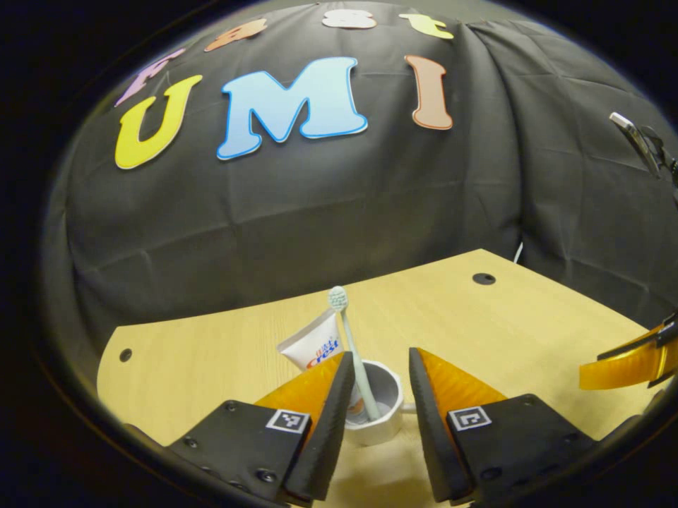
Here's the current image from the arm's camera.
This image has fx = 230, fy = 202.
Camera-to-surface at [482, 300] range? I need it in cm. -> Somewhere near 36.8 centimetres.
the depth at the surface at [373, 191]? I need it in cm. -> Roughly 58.1 centimetres from the viewpoint.
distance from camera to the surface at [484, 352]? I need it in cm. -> Around 25.1 centimetres.
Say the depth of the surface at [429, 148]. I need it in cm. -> The depth is 56.8 centimetres.
